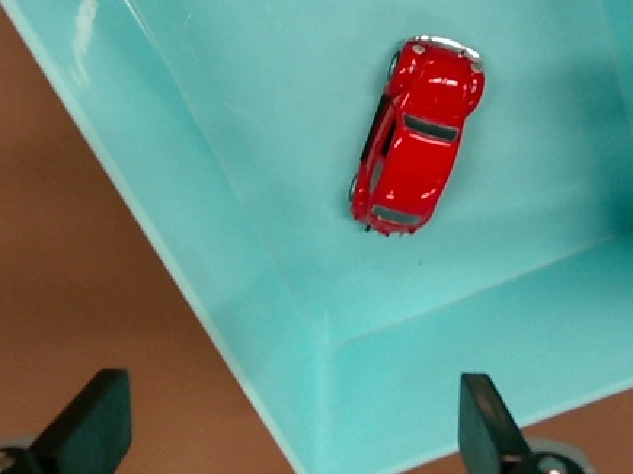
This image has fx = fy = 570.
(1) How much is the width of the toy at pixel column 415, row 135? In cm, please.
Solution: 4.7 cm
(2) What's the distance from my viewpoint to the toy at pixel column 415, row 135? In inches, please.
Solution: 10.9 in
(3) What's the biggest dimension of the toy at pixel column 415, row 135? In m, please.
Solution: 0.108 m
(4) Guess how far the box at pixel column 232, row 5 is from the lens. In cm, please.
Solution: 28.4 cm
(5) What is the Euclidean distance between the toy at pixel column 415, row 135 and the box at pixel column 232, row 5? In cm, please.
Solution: 11.3 cm
